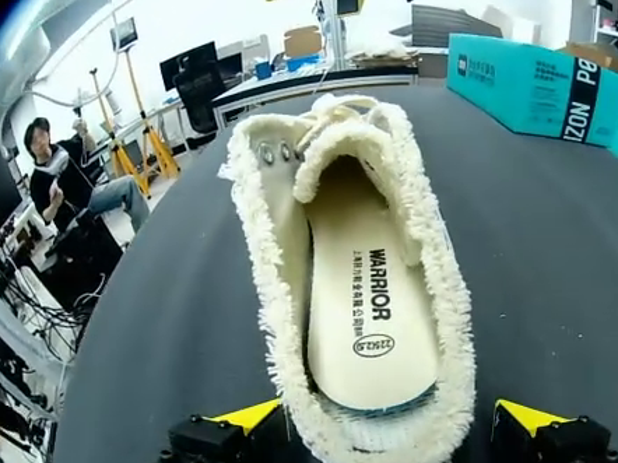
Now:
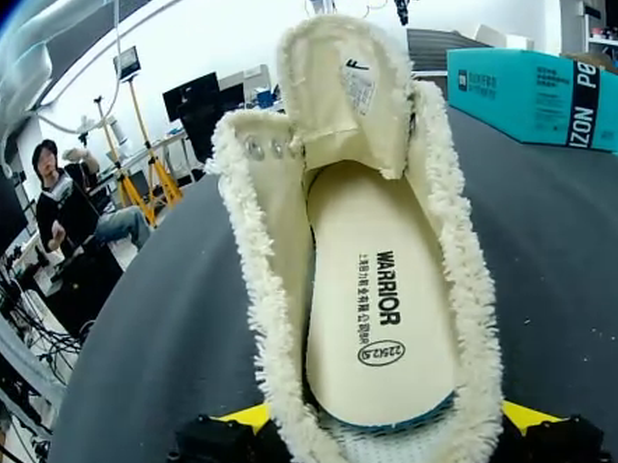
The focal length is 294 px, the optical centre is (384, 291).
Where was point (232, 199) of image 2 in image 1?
[245, 208]
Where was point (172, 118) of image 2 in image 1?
[168, 87]
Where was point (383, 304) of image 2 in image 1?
[376, 300]
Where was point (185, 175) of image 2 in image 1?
[179, 143]
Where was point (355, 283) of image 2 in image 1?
[350, 279]
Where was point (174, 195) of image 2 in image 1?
[168, 164]
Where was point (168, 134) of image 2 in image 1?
[163, 104]
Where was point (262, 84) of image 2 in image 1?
[261, 54]
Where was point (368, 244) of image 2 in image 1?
[361, 243]
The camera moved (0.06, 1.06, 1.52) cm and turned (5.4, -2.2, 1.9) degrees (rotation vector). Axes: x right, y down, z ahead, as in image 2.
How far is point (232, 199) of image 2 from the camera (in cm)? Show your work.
In image 1: (245, 208)
Lens distortion: too large to triangulate
Depth ≈ 8.0 cm
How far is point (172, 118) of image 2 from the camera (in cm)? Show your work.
In image 1: (168, 87)
Lens distortion: too large to triangulate
Depth ≈ 182.2 cm
